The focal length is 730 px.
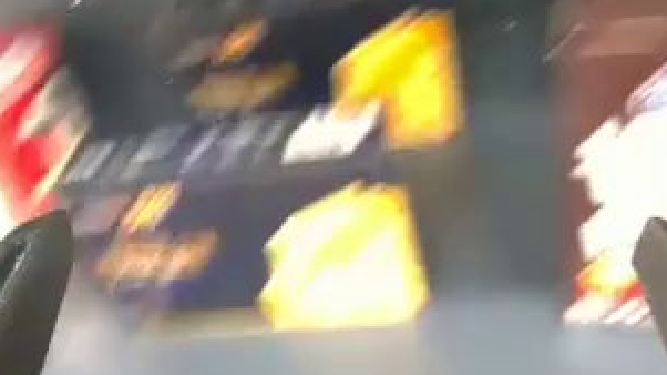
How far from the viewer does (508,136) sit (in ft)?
1.391

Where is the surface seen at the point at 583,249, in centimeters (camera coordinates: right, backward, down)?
(10.2, -30.2, 2.6)

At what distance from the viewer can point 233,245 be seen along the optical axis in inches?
13.42

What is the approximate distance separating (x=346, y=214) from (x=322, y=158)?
0.031 metres

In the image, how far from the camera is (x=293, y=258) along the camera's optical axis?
34.1 cm

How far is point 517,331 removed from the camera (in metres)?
0.327

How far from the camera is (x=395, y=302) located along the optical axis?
0.349 m

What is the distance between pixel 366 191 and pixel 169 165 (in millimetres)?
87

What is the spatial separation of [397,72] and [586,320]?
6.84 inches

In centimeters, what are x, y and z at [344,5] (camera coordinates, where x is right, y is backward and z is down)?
(0.5, -40.5, -9.6)

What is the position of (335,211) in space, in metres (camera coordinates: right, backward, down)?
(0.001, -0.320, 0.011)

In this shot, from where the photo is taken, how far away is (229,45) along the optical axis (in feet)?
1.403

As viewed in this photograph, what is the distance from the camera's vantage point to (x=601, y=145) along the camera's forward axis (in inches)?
10.51

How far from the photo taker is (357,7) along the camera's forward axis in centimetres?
40.5

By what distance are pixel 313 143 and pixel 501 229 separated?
12.3 cm

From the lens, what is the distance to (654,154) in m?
0.263

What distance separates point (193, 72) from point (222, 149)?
0.137 meters

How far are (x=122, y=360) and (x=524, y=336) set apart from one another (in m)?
0.198
